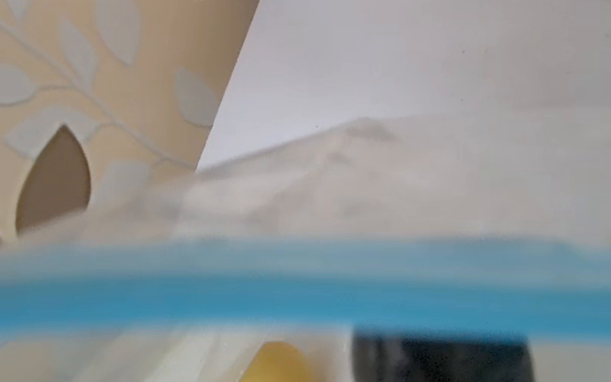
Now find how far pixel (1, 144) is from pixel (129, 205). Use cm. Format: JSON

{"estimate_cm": 11.5}

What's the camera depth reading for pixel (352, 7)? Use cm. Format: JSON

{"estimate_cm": 41.6}

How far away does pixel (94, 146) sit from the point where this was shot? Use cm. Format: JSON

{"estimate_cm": 51.3}

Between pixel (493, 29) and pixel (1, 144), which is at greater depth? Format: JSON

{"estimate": "pixel (1, 144)"}

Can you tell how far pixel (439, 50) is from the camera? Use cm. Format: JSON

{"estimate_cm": 32.8}

